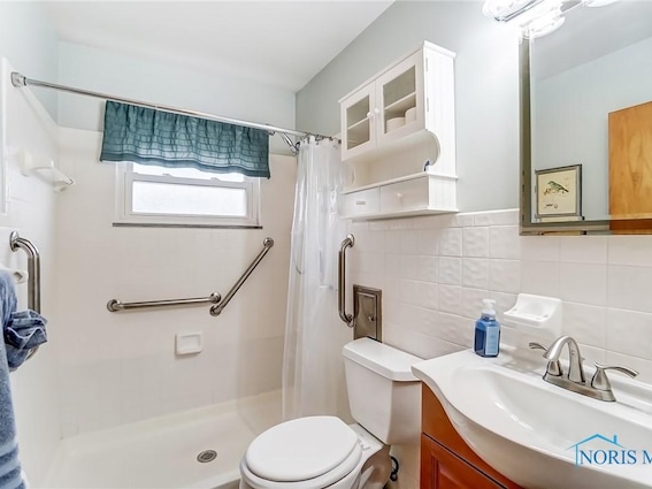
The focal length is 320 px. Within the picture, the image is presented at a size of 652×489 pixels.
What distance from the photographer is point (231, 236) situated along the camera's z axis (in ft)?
7.18

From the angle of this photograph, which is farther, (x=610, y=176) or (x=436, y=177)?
(x=436, y=177)

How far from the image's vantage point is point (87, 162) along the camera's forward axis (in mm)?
1835

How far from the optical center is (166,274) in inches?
78.9

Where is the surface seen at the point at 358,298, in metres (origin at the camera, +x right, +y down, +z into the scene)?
(0.17, 0.29, 1.75)

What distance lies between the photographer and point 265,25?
1.70 m

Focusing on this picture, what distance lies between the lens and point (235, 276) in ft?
7.22

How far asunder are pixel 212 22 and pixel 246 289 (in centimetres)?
156

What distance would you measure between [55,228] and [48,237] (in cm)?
15

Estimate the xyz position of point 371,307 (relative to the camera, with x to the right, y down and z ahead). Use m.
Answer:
(0.23, 0.32, 1.65)

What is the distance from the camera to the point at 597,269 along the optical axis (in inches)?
33.6

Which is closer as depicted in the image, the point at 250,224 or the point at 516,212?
the point at 516,212

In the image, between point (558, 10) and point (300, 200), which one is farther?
point (300, 200)

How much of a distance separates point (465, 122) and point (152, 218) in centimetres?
177

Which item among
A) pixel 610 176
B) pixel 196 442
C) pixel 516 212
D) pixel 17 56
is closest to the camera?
pixel 610 176

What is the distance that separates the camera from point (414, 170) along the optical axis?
1.41m

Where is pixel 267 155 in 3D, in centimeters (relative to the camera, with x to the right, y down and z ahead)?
(-41, -62, 226)

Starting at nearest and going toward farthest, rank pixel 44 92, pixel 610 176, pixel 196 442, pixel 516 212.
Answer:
pixel 610 176 < pixel 516 212 < pixel 44 92 < pixel 196 442

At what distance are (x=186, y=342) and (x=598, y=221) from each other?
211cm

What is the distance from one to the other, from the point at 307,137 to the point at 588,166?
4.39ft

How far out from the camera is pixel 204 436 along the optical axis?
1940 mm

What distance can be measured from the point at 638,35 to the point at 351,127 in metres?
1.01

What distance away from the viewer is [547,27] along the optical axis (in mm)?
952
